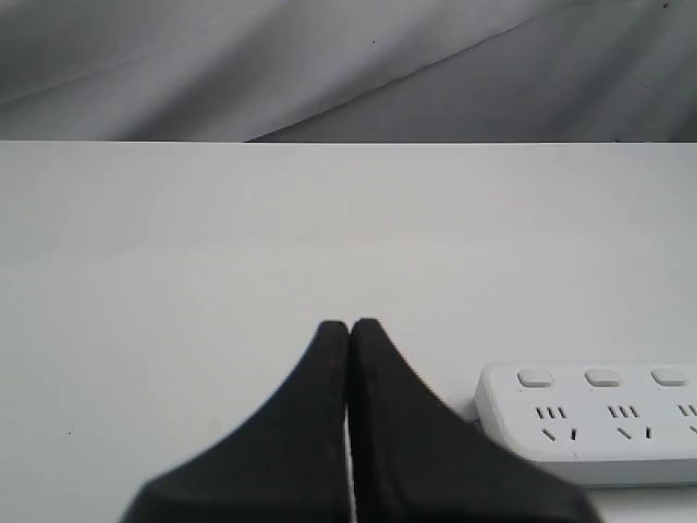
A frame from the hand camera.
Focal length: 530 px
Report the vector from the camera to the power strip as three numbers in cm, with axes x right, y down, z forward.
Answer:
[13.8, 10.2, 29.6]
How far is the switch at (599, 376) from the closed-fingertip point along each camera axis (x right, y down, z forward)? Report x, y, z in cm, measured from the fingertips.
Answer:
[15.1, 5.2, 20.7]
